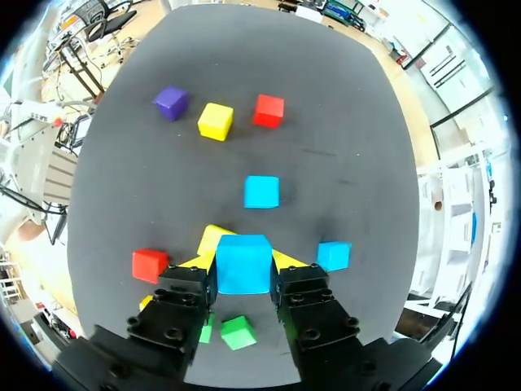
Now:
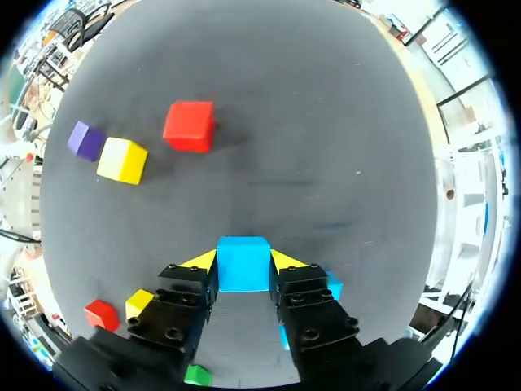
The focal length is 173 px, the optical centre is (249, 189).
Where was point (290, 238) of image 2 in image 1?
[323, 186]
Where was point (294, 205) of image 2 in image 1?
[324, 166]
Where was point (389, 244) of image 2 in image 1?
[383, 207]
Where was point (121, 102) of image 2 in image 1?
[202, 84]
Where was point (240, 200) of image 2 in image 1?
[295, 159]
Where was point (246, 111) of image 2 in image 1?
[295, 110]
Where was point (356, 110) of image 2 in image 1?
[357, 118]
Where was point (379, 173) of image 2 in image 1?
[372, 158]
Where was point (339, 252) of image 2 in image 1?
[352, 202]
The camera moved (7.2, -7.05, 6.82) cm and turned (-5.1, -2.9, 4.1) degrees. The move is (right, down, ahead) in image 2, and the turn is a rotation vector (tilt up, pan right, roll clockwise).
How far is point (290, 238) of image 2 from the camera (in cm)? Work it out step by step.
Same point in image 1: (323, 186)
Lens distortion: small
Without the rotation = (323, 186) rotated by (5.1, 2.9, -4.1) degrees = (333, 165)
Parallax in y = 165 - 238 = -73 px
Pixels from centre = 165 - 189 = -24 px
Depth = (focal length * move down - pixels from centre * move ahead) / parallax = (173 * (-7.05) - (-24) * 6.82) / (-73) = (-1219.65 - (-163.68)) / (-73) = -1055.97 / (-73) = 14.5 cm
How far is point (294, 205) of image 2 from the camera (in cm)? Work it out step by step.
Same point in image 1: (324, 166)
Lens distortion: too large to triangulate
Depth: about 13.8 cm
